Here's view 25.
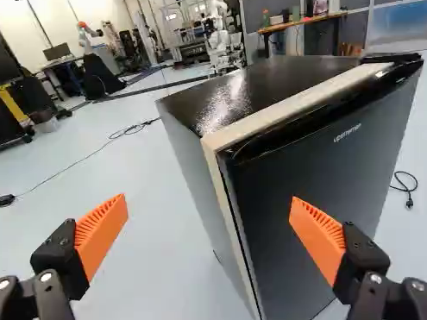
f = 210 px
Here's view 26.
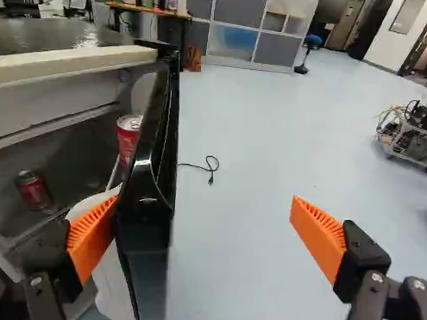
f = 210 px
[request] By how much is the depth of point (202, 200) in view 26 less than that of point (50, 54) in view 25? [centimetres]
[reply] 356.5 centimetres.
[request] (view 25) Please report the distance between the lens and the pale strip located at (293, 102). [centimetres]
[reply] 37.1 centimetres.
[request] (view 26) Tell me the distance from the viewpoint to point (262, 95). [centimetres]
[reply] 278.9 centimetres.
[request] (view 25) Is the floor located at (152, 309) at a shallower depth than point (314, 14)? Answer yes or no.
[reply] Yes.
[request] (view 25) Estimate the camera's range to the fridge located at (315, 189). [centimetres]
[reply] 39.5 centimetres.
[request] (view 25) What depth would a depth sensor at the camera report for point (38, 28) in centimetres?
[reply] 450.0 centimetres.
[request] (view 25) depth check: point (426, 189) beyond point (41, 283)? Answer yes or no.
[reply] Yes.
